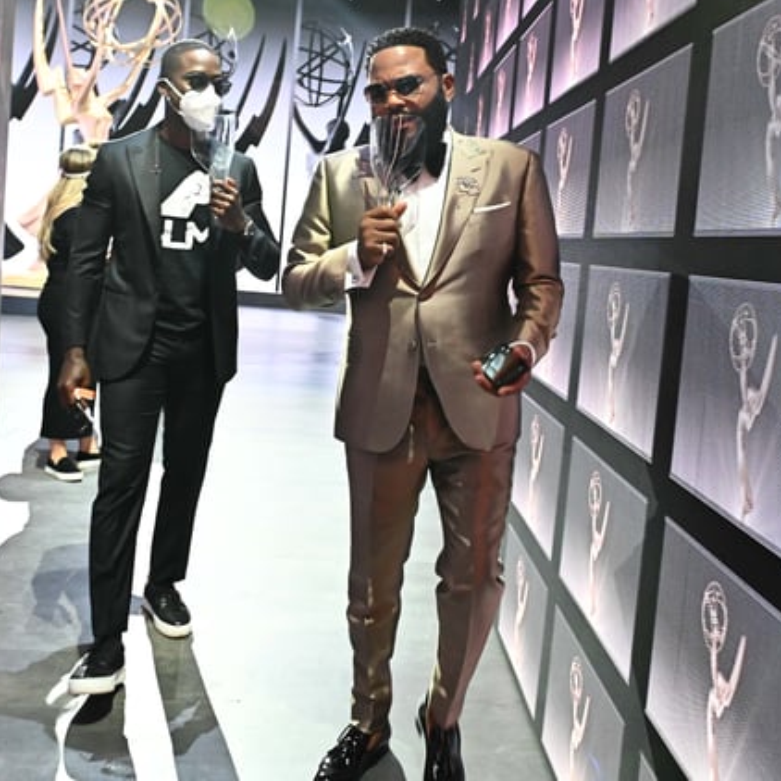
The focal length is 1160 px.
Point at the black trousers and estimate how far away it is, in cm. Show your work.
Pixel: (132, 472)
Edges: (106, 639), (180, 343)
Apparent span = sqrt((180 - 106)**2 + (639 - 343)**2) = 305 px
Physical span ~ 87.3 cm
Distance from the camera = focal length * physical span / apparent span = 1160 * 87.3 / 305 = 332.0 cm
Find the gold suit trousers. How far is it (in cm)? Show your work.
Pixel: (391, 548)
Edges: (384, 730), (424, 371)
Apparent span = sqrt((424 - 384)**2 + (730 - 371)**2) = 361 px
Physical span ~ 86.2 cm
Distance from the camera = focal length * physical span / apparent span = 1160 * 86.2 / 361 = 277.0 cm
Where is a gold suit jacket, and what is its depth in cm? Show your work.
Pixel: (435, 302)
Edges: (361, 446), (502, 143)
Apparent span = sqrt((502 - 361)**2 + (446 - 143)**2) = 334 px
Physical span ~ 77.8 cm
Distance from the camera = focal length * physical span / apparent span = 1160 * 77.8 / 334 = 270.2 cm
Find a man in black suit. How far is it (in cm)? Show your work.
Pixel: (154, 339)
Edges: (110, 689), (187, 45)
Apparent span = sqrt((187 - 110)**2 + (689 - 45)**2) = 649 px
Physical span ~ 185.0 cm
Distance from the camera = focal length * physical span / apparent span = 1160 * 185.0 / 649 = 330.7 cm
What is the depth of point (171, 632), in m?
3.618
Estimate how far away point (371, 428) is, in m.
2.703
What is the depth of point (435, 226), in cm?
272.4
